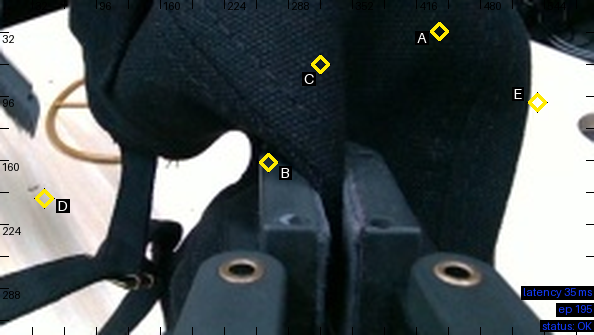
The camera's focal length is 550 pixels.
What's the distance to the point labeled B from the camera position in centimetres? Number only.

9.5

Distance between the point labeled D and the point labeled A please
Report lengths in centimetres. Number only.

36.8

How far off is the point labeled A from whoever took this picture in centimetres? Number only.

10.4

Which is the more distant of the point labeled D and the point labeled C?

point labeled D

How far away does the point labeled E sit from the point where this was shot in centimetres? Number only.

45.5

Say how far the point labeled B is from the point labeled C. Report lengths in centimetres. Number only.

1.9

